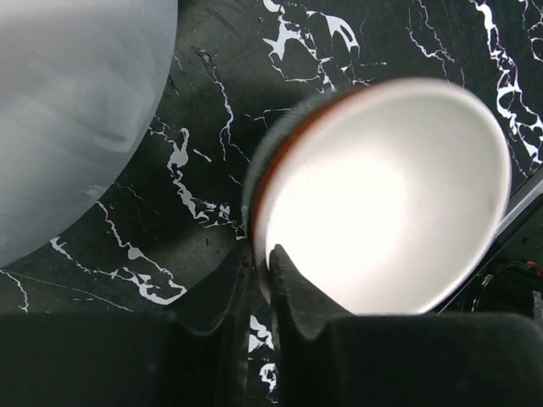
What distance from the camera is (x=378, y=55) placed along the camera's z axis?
223 mm

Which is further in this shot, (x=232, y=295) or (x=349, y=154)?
(x=349, y=154)

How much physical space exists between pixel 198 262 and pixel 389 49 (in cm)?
17.3

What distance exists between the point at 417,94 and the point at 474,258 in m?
0.092

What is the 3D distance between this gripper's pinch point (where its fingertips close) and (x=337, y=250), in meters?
0.045

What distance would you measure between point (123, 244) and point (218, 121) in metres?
0.082

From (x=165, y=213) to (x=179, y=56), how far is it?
8.0 cm

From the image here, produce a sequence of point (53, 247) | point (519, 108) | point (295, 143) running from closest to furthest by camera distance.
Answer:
point (295, 143) < point (53, 247) < point (519, 108)

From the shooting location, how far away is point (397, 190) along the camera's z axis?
6.82 inches

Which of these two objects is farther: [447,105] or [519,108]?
[519,108]

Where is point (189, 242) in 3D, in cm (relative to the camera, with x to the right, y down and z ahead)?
(-4.6, 2.2, 20.5)

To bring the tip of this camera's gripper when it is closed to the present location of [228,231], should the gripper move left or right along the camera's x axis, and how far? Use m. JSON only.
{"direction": "left", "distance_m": 0.020}

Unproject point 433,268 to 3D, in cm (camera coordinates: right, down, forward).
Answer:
(8.0, 3.2, 18.1)

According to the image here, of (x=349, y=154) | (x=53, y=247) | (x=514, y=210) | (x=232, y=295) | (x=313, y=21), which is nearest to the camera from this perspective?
(x=232, y=295)

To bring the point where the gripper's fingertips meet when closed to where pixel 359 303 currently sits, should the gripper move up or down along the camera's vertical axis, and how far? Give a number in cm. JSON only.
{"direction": "down", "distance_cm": 2.8}

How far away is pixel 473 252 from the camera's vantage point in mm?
176

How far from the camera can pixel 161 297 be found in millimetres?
207

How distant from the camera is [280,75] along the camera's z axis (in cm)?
20.2

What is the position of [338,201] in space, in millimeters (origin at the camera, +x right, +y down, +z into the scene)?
(30, -1, 168)

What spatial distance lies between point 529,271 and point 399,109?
24.1 cm

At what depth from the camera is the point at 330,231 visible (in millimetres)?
172

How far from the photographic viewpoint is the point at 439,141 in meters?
0.153

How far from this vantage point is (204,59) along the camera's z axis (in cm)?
18.5

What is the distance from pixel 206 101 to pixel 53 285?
122mm

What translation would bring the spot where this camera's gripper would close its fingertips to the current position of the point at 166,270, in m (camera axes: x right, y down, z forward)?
(-0.054, 0.018, 0.055)

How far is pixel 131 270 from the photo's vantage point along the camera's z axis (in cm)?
19.6

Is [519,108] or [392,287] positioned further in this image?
[519,108]
